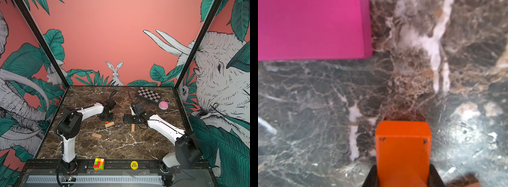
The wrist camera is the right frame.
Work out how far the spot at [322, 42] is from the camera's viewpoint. about 0.067 m
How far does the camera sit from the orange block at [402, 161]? about 0.077 m
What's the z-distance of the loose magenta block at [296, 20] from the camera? about 0.066 m
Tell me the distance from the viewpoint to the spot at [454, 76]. about 0.074 m
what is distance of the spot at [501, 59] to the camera about 0.066 m
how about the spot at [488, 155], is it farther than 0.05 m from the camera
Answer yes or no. yes
